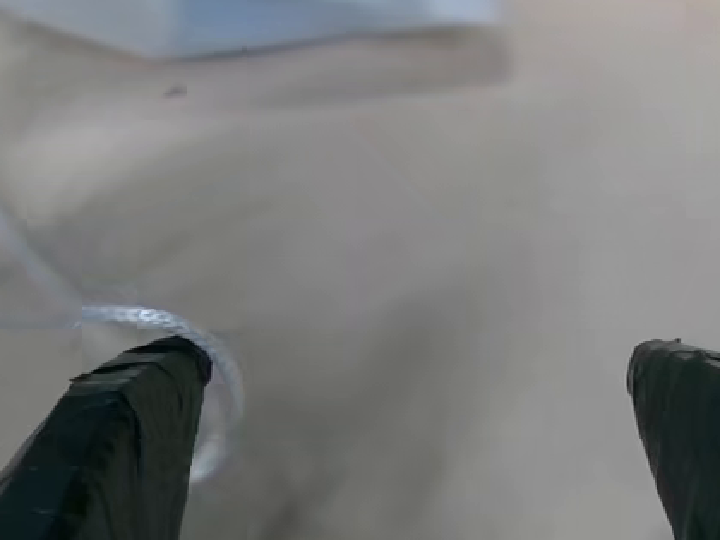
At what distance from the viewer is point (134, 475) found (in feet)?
0.23

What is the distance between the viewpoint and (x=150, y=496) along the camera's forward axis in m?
0.07

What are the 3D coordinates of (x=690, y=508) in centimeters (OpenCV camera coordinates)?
(4.1, 3.0, 8.3)

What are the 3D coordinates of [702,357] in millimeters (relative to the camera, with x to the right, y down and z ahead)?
(44, 11, 87)

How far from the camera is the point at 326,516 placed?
14.0 cm

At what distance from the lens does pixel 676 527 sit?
0.284 feet

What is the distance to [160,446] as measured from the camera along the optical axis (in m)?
0.08

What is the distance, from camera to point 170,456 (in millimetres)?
82

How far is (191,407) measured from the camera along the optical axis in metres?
0.09

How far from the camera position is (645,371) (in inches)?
3.89

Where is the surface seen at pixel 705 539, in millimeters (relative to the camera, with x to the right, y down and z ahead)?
(41, 32, 79)

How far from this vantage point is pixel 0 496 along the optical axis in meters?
0.06
